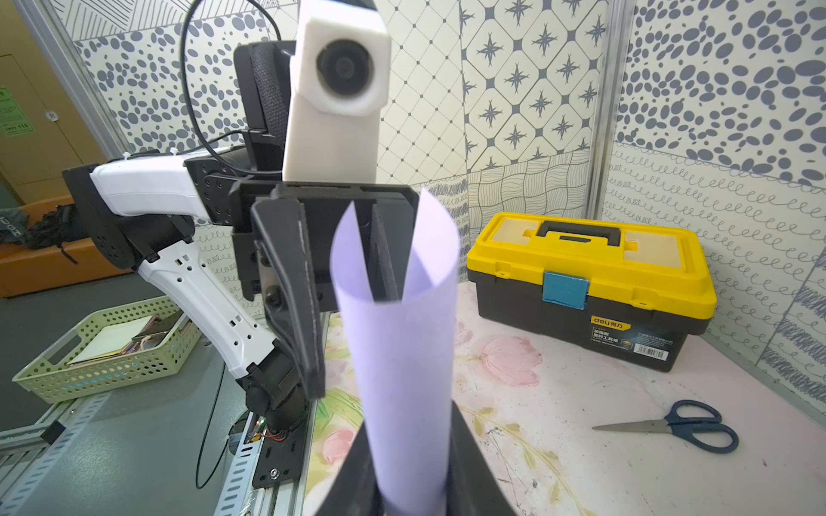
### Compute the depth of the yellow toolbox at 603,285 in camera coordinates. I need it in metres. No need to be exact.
0.45 metres from the camera.

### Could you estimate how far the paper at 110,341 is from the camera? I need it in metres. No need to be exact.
0.71 metres or so.

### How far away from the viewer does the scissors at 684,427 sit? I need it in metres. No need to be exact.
I'd say 0.40 metres.

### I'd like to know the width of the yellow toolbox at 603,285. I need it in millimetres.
Something like 217 millimetres.

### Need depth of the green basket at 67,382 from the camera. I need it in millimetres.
The depth is 611 millimetres.

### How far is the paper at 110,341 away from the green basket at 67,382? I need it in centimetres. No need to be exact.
That's roughly 11 centimetres.

